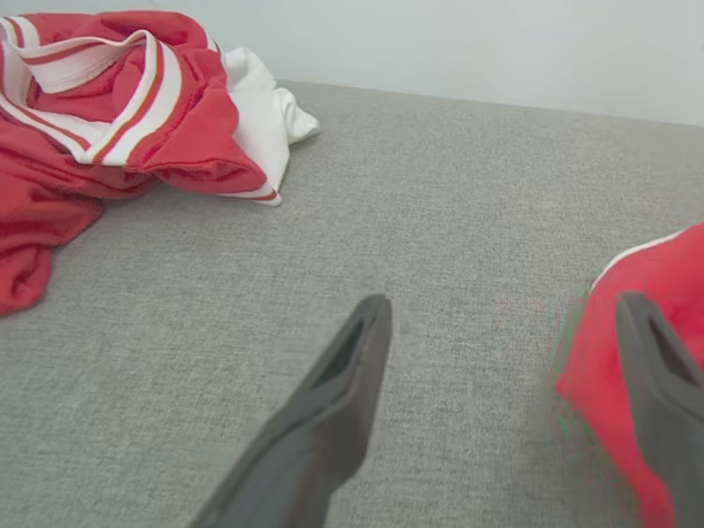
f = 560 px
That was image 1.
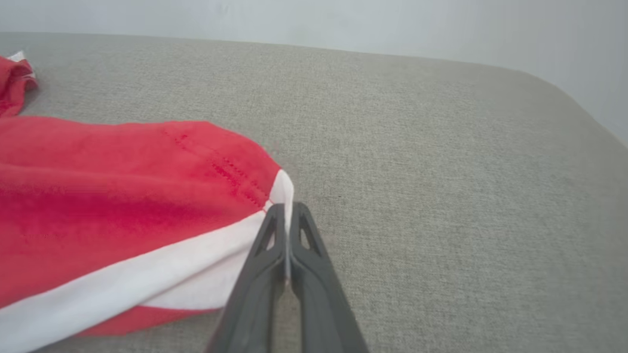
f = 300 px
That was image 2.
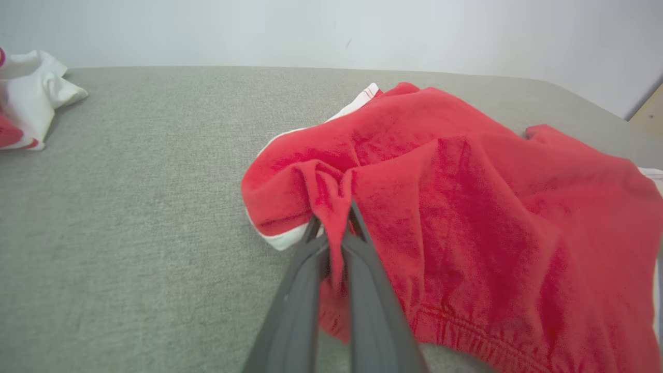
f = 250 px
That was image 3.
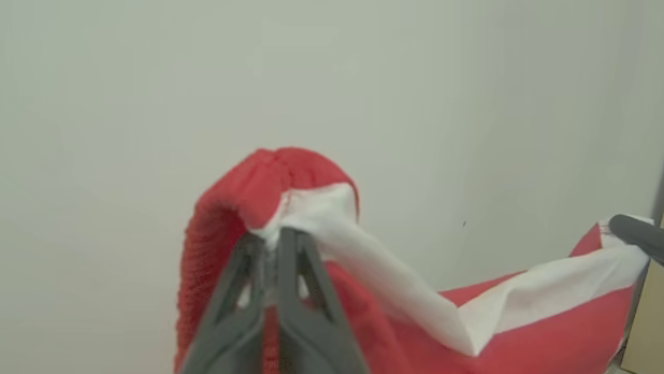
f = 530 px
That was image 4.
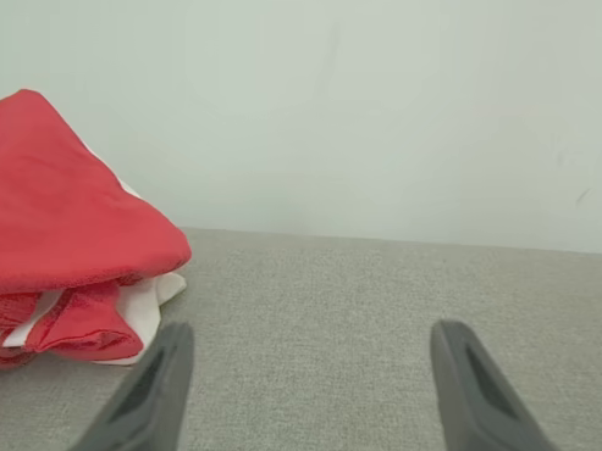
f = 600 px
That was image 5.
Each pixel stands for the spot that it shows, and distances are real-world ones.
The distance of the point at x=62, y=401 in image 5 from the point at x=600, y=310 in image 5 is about 32.0 centimeters.
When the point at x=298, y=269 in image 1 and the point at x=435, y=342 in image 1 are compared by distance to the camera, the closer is the point at x=435, y=342 in image 1.
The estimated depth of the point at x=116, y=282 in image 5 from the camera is 30.3 centimeters.
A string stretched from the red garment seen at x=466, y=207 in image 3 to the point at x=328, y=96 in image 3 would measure 19.3 centimeters.
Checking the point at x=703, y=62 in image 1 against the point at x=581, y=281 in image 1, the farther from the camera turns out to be the point at x=703, y=62 in image 1.
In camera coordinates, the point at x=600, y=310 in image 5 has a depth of 36.9 centimeters.
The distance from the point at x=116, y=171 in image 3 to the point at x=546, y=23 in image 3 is 91.6 centimeters.
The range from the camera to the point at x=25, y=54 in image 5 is 61.5 centimeters.
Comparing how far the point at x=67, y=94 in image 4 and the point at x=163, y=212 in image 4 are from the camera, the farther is the point at x=163, y=212 in image 4.
